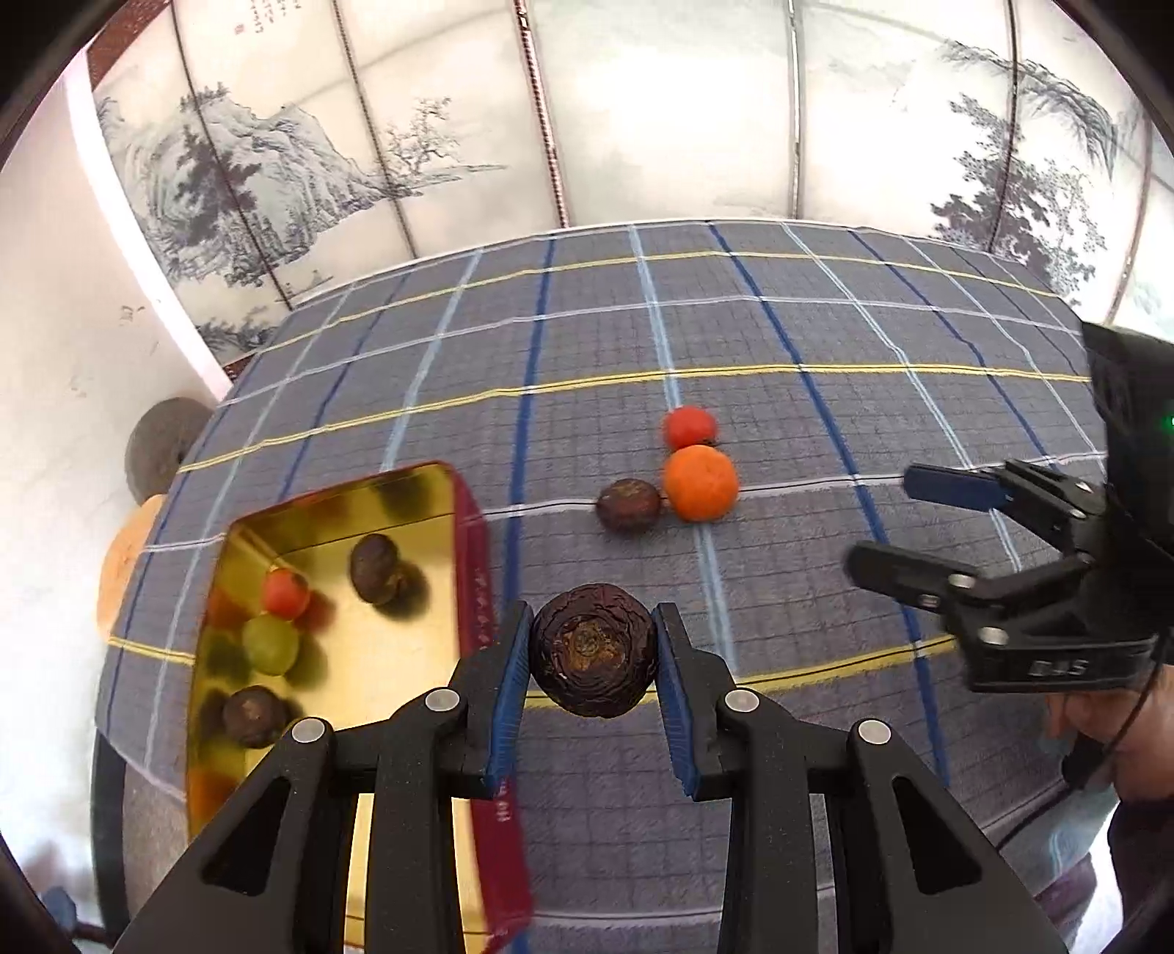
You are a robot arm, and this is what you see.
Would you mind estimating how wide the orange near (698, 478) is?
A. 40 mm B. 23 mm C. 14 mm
A.
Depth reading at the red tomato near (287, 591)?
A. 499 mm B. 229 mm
B.
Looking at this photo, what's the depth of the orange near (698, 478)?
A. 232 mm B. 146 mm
A.
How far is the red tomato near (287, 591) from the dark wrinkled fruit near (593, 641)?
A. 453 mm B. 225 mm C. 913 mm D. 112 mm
B.
